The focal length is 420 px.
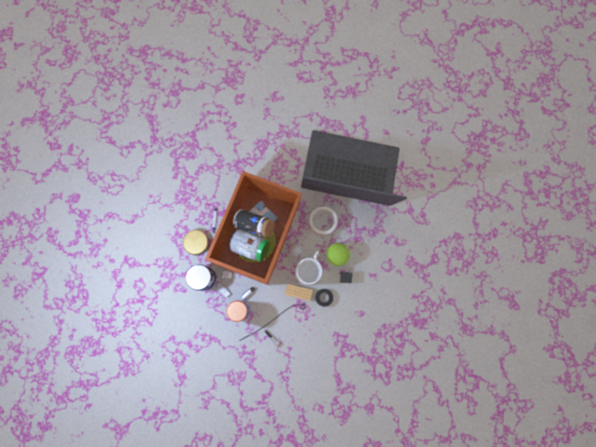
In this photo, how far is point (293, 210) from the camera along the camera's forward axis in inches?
50.88

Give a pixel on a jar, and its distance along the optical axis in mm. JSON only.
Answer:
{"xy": [253, 223], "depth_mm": 1291}

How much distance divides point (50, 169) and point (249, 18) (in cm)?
91.3

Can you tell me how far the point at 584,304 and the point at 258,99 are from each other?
137.2 centimetres

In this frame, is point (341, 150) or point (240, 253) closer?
point (240, 253)

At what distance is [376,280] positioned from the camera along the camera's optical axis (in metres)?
1.436

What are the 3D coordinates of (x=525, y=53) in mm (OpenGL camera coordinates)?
(889, 664, -1624)

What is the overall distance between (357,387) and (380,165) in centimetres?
76.9

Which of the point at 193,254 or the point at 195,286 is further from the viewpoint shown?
the point at 193,254

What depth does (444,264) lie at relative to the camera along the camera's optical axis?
4.784 feet

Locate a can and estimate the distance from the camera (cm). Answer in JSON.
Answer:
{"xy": [196, 242], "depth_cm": 139.5}

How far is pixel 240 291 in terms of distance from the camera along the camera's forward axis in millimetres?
1407

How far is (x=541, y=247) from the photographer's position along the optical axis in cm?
148.6

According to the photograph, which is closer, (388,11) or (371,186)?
(371,186)

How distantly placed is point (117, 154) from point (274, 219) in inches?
23.81

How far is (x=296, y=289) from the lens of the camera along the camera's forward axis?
138.3 centimetres

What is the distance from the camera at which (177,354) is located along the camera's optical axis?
1361 millimetres

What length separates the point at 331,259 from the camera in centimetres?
138.1

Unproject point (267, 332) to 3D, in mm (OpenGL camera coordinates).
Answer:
(-100, -362, -1375)
